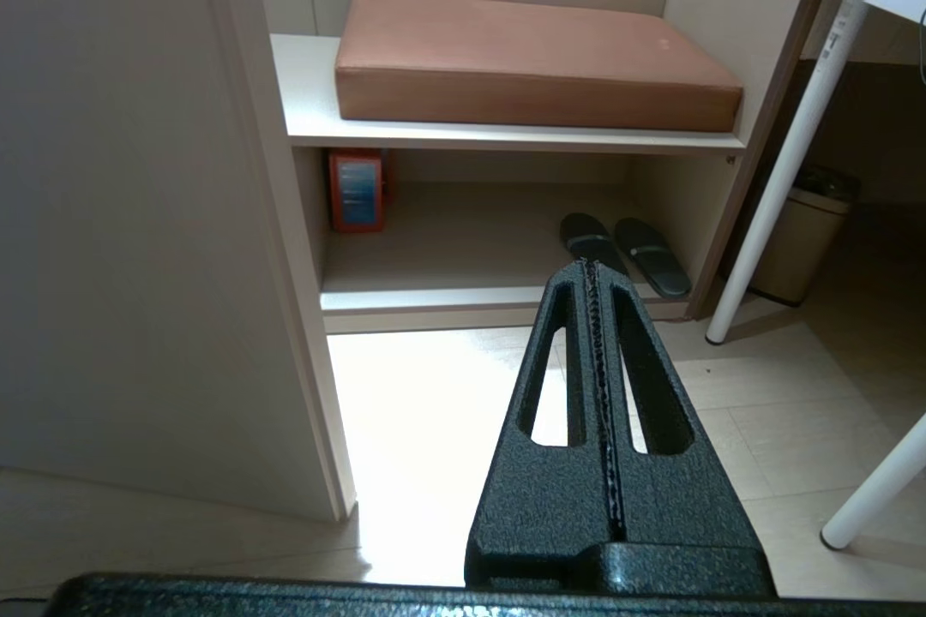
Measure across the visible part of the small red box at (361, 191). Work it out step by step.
Physical size ≈ 11.0 cm
Endpoints: (329, 191), (382, 191)
Size in the image = 382 - 329 = 53 px
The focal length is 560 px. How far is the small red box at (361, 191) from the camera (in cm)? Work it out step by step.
Depth = focal length * physical size / size in the image = 560 * 11.0 / 53 = 116.2 cm
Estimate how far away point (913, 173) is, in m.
1.73
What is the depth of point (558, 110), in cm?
93.1
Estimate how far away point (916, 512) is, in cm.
93.7
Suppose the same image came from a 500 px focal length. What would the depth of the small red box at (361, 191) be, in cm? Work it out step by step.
Depth = focal length * physical size / size in the image = 500 * 11.0 / 53 = 103.8 cm
